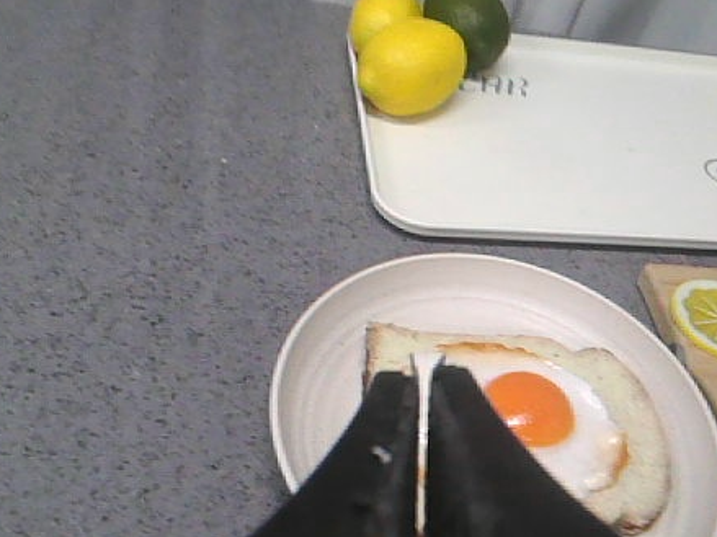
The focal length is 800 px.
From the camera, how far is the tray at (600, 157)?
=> 55.2 centimetres.
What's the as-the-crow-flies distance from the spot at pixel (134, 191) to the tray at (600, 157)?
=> 31.1 centimetres.
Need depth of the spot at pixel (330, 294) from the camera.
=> 37.8 centimetres.
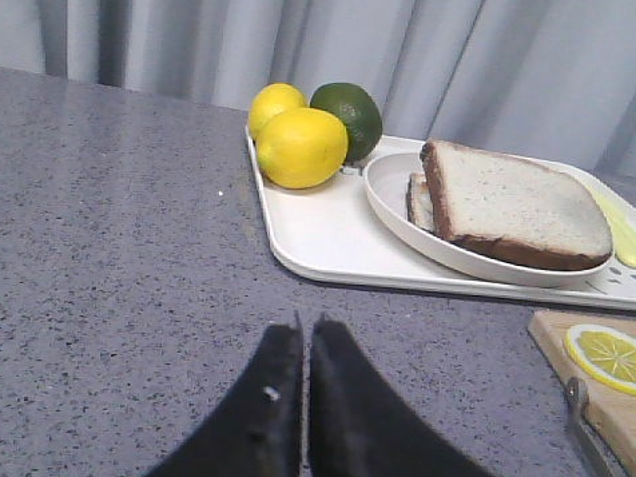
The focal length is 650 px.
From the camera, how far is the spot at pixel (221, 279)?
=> 40.0 centimetres.
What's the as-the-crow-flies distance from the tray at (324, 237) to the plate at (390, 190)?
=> 12.2 centimetres.
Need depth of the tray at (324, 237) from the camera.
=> 47.2 centimetres.
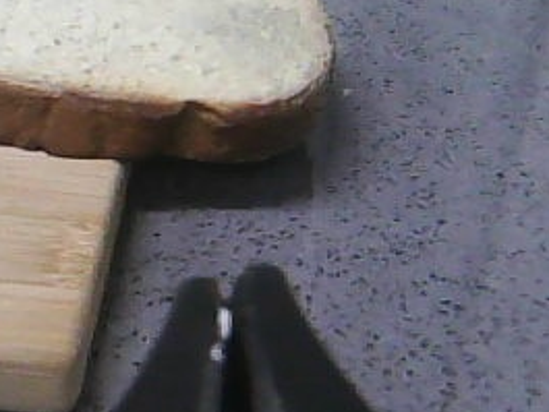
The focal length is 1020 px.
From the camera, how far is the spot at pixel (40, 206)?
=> 23.7 centimetres.
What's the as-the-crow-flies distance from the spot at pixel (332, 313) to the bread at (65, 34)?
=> 10.5 centimetres.
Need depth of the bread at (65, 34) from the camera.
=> 27.4 centimetres.
